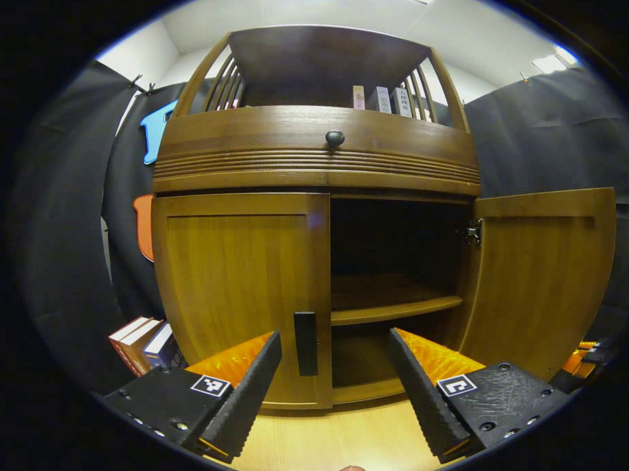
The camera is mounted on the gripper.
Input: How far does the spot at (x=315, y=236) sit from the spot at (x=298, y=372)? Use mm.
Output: 285 mm.
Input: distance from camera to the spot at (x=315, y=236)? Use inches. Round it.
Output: 12 in.
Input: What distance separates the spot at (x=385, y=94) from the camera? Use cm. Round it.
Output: 49 cm.
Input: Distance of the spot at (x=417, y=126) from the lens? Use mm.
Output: 286 mm.
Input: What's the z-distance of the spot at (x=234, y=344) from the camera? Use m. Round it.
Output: 0.30 m.
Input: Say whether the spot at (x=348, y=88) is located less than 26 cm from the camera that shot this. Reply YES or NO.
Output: NO.
